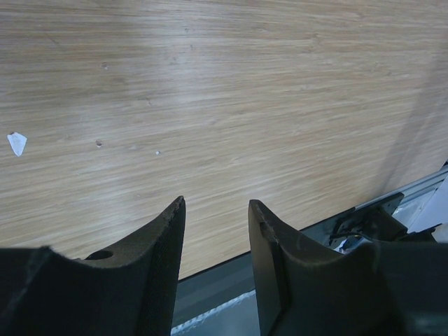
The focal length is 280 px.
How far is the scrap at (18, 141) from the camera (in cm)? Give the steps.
True span ≈ 1.3 cm
Endpoints: (14, 132), (23, 152)
Span in pixels = √((23 − 14)² + (152 − 132)²) = 22 px
Distance from the camera = focal length × true span ÷ span in pixels = 280 × 1.3 ÷ 22 = 16.5 cm
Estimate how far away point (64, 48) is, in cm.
15.2
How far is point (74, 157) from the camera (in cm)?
19.0
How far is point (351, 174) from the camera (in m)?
0.419
